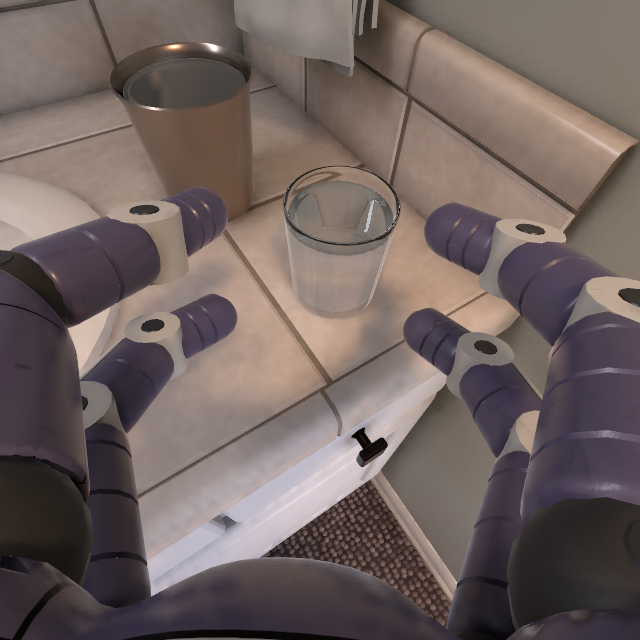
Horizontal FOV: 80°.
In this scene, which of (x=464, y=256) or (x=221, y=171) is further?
(x=221, y=171)

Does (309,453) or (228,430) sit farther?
(309,453)

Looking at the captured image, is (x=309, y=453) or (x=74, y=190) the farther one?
(x=74, y=190)

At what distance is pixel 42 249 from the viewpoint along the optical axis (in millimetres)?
112

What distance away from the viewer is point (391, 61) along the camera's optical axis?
325 mm

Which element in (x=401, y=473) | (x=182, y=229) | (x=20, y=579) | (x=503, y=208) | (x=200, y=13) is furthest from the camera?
(x=401, y=473)

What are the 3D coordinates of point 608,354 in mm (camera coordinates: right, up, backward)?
(63, -8, -84)

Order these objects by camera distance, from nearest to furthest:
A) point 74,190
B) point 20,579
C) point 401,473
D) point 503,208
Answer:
point 20,579
point 503,208
point 74,190
point 401,473

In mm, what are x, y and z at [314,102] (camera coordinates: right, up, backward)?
(-7, 262, -459)

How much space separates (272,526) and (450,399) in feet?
1.057

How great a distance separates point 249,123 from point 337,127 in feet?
0.514

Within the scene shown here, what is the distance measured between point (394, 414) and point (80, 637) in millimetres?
413

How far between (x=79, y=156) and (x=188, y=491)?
15.33 inches

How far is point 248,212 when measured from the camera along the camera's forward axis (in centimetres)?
38.2

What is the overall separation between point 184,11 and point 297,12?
0.916 feet

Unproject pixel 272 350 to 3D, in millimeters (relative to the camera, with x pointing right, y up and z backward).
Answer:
(-37, -24, -297)

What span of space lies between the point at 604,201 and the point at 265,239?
0.863ft

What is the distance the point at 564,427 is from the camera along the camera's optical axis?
72 millimetres

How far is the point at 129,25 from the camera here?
46.6 cm

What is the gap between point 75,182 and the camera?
15.71 inches

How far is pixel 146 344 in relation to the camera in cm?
17.1

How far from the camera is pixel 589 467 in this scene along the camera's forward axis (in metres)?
0.061

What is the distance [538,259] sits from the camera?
13.1cm
